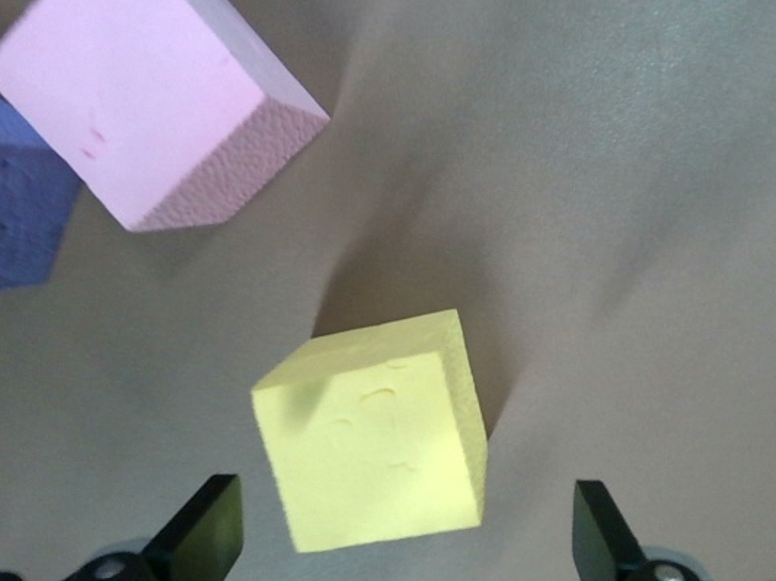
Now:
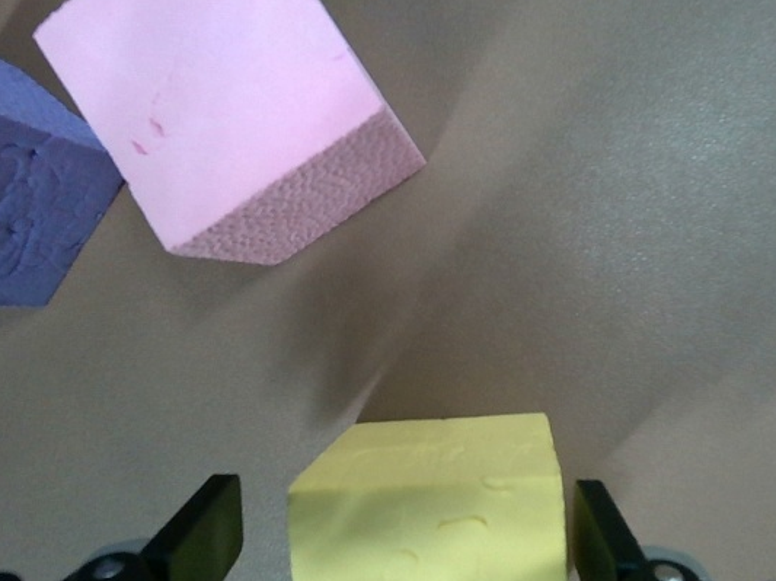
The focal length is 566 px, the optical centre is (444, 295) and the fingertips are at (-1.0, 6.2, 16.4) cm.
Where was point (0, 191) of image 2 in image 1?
out of view
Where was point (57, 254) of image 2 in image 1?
[45, 239]
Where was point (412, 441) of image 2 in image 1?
[348, 345]
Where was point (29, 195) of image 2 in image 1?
[11, 197]
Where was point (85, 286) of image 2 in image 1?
[74, 261]
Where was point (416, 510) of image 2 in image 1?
[344, 391]
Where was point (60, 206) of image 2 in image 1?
[38, 200]
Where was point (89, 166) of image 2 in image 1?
[53, 165]
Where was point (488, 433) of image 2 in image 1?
[406, 330]
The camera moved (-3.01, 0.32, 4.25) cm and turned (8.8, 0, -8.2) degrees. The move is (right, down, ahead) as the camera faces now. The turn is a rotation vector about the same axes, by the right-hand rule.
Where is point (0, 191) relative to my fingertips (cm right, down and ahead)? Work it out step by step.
Same point in image 1: out of view, so can't triangulate
Depth ≈ 15.5 cm
Right of the camera ≈ -12.3 cm
Down from the camera ≈ -2.9 cm
From the fingertips = (right, down, depth) − fingertips = (-12.3, -2.9, 15.5) − (-1.0, 6.2, 16.4) = (-11.3, -9.1, -0.9) cm
Between the fingers? no
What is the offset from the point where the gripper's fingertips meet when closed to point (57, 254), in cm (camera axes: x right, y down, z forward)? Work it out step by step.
Same point in image 1: (45, 239)
Lens distortion: small
With the camera's turn undone = (45, 239) rotated by (-8.8, 0, 8.2) degrees = (55, 270)
Parallax in y = 270 − 254 = 16 px
Pixels from centre = 270 − 295 = -25 px
Depth = (focal length × move down − pixels from centre × move ahead) ÷ parallax = (566 × 0.32 − (-25) × 4.25) ÷ 16 = (181.12 − (-106.25)) ÷ 16 = 287.37 ÷ 16 = 18.0 cm
Right of the camera ≈ -12.5 cm
Down from the camera ≈ -1.3 cm
From the fingertips = (right, down, depth) − fingertips = (-12.5, -1.3, 18.0) − (-1.0, 6.2, 16.4) = (-11.5, -7.5, 1.6) cm
Between the fingers? no
